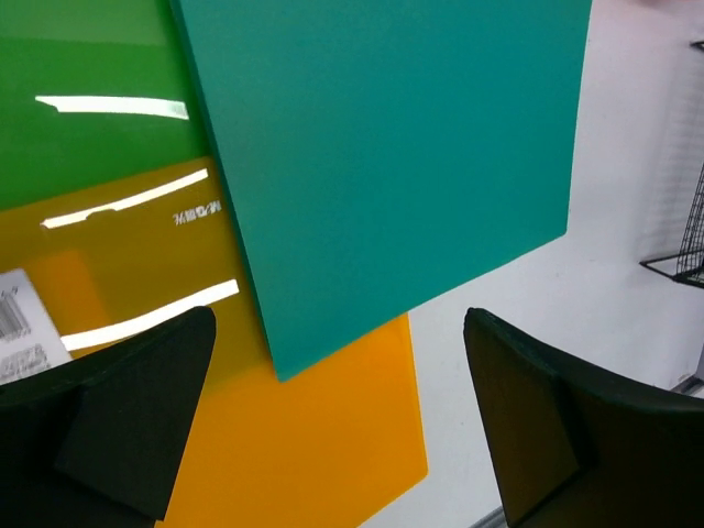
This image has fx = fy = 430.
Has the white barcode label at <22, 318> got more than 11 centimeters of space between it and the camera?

yes

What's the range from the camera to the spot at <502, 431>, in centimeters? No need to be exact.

11

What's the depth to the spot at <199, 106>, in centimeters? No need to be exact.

20

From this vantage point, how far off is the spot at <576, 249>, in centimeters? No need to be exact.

43

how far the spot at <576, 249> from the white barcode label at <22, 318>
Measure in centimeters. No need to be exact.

45

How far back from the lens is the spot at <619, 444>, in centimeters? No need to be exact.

6

